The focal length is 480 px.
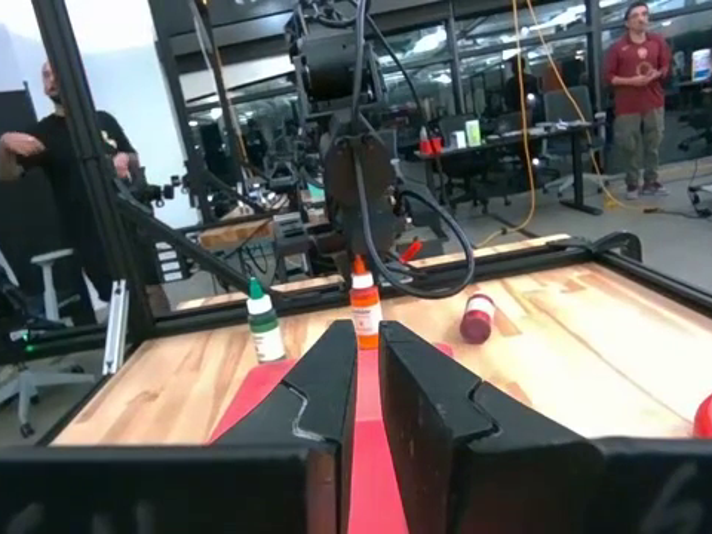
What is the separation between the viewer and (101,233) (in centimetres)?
71.8

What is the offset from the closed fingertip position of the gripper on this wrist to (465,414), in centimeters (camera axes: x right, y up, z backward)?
(1.1, -0.2, 4.2)

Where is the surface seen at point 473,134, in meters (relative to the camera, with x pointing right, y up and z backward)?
(1.025, 1.162, -4.277)

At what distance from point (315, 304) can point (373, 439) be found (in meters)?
0.370

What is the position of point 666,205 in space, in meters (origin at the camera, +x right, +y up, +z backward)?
(2.719, 0.540, -4.360)

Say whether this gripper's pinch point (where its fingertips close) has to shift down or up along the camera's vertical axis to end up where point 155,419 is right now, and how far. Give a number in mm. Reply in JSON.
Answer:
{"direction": "down", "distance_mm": 150}

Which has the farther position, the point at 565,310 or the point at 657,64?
the point at 657,64

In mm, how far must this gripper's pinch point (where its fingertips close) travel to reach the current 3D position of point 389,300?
653

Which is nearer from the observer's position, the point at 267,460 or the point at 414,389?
the point at 267,460

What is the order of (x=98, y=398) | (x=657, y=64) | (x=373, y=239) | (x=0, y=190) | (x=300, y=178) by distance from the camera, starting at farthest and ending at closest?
(x=657, y=64)
(x=0, y=190)
(x=300, y=178)
(x=98, y=398)
(x=373, y=239)

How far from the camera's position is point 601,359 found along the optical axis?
19.32 inches

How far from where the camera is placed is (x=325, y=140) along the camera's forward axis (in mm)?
447

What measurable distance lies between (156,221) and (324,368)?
729 mm

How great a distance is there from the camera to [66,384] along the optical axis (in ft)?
8.576

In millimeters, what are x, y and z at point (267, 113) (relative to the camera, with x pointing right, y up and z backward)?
(-793, 1373, -4268)

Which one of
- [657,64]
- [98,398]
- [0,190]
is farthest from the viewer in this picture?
[657,64]

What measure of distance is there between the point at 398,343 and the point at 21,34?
403.5 centimetres

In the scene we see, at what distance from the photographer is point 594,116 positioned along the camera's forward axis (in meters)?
4.589

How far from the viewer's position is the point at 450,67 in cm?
466.3

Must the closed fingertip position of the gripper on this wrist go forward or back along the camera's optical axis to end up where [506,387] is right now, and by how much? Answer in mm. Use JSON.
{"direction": "forward", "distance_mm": 361}

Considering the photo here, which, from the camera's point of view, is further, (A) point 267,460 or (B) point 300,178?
(B) point 300,178

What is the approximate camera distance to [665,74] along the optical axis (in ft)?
12.996

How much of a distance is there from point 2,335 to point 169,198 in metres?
1.589

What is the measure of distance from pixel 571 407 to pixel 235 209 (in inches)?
76.22

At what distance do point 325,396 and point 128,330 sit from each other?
0.780m

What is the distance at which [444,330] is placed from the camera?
0.621m

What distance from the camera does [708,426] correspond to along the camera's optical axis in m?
0.340
